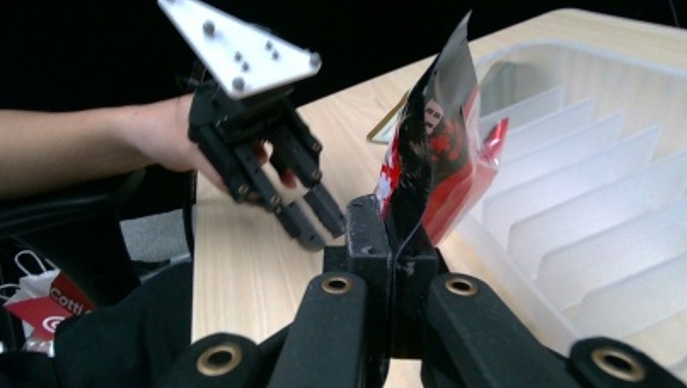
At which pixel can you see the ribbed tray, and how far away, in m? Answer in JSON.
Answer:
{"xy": [602, 172], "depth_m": 0.241}

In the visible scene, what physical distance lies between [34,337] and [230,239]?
3.754 ft

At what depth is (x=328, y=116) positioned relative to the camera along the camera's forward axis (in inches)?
19.57

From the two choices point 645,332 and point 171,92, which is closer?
point 645,332

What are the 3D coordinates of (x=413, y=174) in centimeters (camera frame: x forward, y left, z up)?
(8.9, -1.7, 0.5)

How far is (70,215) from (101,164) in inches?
2.70

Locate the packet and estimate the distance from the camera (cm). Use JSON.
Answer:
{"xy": [437, 154], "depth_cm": 9.0}

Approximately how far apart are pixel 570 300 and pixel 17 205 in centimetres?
48.5

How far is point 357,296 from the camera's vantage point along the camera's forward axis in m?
0.067

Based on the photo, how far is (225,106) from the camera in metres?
0.239

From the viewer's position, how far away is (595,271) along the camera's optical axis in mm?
215

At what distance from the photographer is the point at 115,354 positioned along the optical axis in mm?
317

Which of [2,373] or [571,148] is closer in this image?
[571,148]

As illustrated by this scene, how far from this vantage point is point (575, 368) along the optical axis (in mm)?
52

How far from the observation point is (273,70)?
20.5cm

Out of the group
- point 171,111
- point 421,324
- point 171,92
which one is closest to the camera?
point 421,324

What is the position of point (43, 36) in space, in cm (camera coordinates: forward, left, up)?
(92.3, 75.6, 39.8)

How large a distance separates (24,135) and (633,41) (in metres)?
0.661

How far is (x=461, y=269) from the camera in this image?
26.2 centimetres
